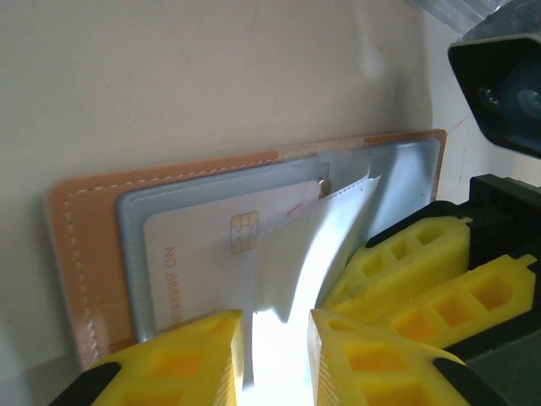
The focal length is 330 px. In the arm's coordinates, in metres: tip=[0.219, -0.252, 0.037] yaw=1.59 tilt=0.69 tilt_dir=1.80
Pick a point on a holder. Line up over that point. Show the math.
Holder: at (94, 255)
Spot straight below the gripper: (249, 304)
Error right in the picture ≈ -0.038 m
Error up in the picture ≈ 0.030 m
Picture right, in the arm's axes = (cos(yaw), sin(yaw)) = (cos(1.59), sin(1.59)) = (-0.019, 1.000)
Picture up, in the arm's axes = (-sin(yaw), cos(yaw)) = (-1.000, -0.019)
Move = error right × picture right + error up × picture up = -0.038 × (-0.019, 1.000) + 0.030 × (-1.000, -0.019) = (-0.029, -0.039) m
Goal = tip + move = (0.219, -0.252) + (-0.029, -0.039) = (0.190, -0.291) m
Length of the move = √((-0.029)² + (-0.039)²) = 0.049 m
Already lined up (within 0.02 m)? 0.049 ≥ 0.02, so no
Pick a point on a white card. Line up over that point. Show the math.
White card: at (195, 255)
Spot straight below the gripper: (249, 304)
Error right in the picture ≈ -0.016 m
Error up in the picture ≈ 0.022 m
Picture right, in the arm's axes = (cos(yaw), sin(yaw)) = (cos(1.59), sin(1.59)) = (-0.019, 1.000)
Picture up, in the arm's axes = (-sin(yaw), cos(yaw)) = (-1.000, -0.019)
Move = error right × picture right + error up × picture up = -0.016 × (-0.019, 1.000) + 0.022 × (-1.000, -0.019) = (-0.022, -0.016) m
Goal = tip + move = (0.219, -0.252) + (-0.022, -0.016) = (0.197, -0.268) m
Length of the move = √((-0.022)² + (-0.016)²) = 0.027 m
Already lined up (within 0.02 m)? 0.027 ≥ 0.02, so no
